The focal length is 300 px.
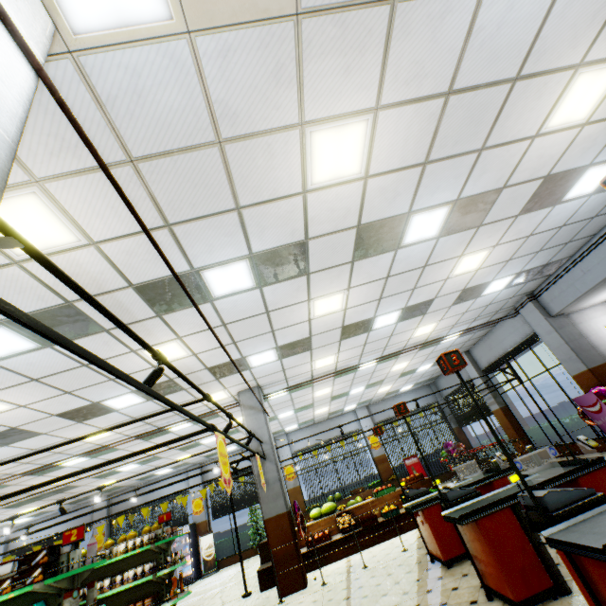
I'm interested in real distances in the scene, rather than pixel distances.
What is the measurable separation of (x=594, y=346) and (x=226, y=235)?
11896 millimetres

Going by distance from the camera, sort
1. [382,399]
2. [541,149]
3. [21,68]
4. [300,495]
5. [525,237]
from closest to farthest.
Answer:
[21,68]
[541,149]
[525,237]
[300,495]
[382,399]

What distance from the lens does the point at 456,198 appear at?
505 centimetres

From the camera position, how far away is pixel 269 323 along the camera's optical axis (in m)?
6.57

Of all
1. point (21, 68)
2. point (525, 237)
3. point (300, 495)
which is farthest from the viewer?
point (300, 495)

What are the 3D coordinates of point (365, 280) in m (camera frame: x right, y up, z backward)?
(1.30, 0.47, -6.33)

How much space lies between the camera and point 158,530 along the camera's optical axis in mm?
7844

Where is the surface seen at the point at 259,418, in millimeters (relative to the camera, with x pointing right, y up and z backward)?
(-1292, -3450, -9086)

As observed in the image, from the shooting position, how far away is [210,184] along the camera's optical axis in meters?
3.49

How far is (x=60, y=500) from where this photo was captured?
695 centimetres

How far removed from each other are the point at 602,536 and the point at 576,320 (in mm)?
10844

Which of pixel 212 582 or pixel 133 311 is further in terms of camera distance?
pixel 212 582

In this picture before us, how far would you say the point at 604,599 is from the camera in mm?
2193

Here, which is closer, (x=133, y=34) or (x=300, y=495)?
(x=133, y=34)

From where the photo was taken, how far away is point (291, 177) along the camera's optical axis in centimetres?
374

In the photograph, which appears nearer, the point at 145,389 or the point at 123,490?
the point at 145,389

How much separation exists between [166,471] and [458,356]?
18.0 meters

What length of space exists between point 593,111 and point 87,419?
38.7 feet

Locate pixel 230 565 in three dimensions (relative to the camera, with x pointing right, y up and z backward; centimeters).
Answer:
(-360, -1306, -1505)

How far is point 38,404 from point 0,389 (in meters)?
1.03

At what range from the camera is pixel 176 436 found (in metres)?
11.4

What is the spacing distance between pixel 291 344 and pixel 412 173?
4.91 m

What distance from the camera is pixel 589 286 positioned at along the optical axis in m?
8.55
